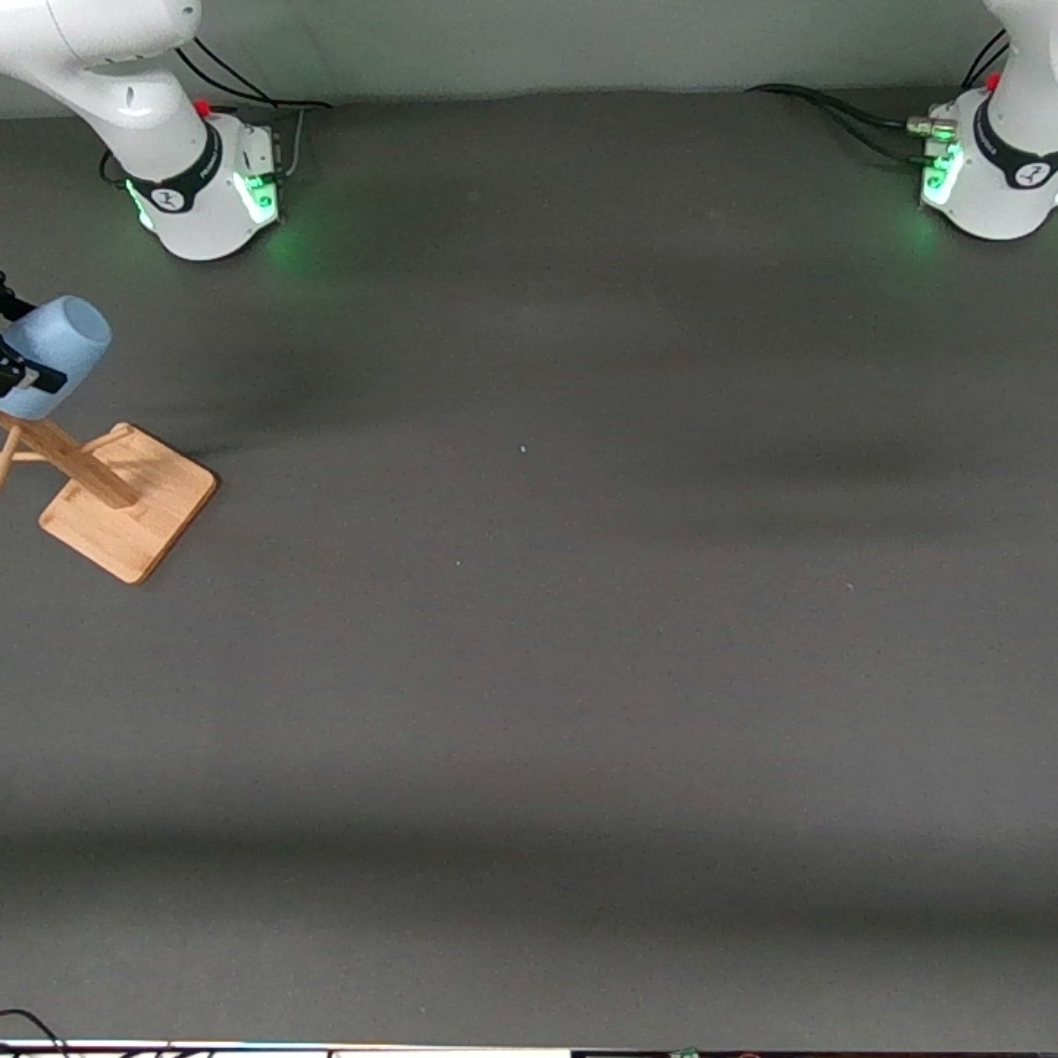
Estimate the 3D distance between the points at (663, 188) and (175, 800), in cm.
94.5
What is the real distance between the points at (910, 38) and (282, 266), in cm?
88.3
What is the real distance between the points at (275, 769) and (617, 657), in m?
0.388
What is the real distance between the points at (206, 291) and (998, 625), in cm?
105.0
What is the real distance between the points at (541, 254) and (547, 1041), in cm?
90.4
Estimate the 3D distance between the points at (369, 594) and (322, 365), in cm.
31.1
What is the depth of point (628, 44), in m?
1.278
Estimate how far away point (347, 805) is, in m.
1.015
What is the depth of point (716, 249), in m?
1.233
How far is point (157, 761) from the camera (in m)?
1.033
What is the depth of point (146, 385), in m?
1.201
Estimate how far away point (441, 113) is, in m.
1.334
